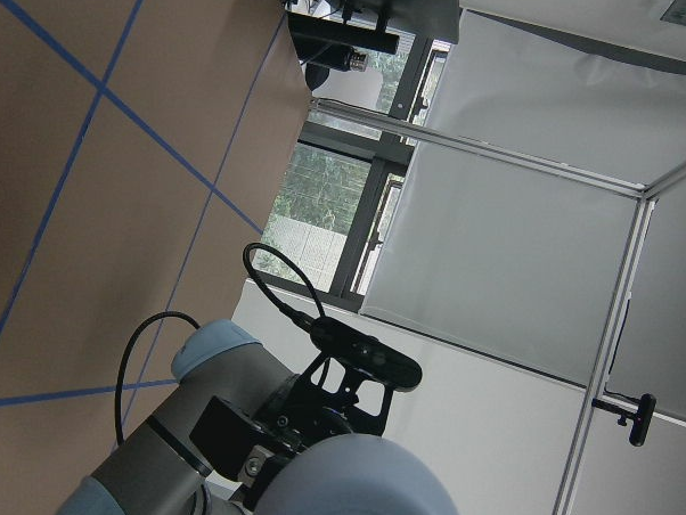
(1) Is the surface at (294, 119) further away from the camera than the surface at (425, 234)? Yes or no?
Solution: No
(2) How far into the scene is the surface at (243, 52), counting from the camera?
Solution: 0.98 metres
(3) I'd like to know the distance between the surface at (327, 441) and the surface at (425, 234).
Solution: 2.46 metres
(4) Give me the direct distance from the surface at (294, 119) to the surface at (212, 214).
Solution: 0.43 metres
(5) Where along the depth axis is the surface at (638, 81), counting from the camera?
Solution: 2.80 metres
(6) For my depth test, please say which of the surface at (403, 324) and the surface at (327, 441) is the farther object.
Solution: The surface at (403, 324)
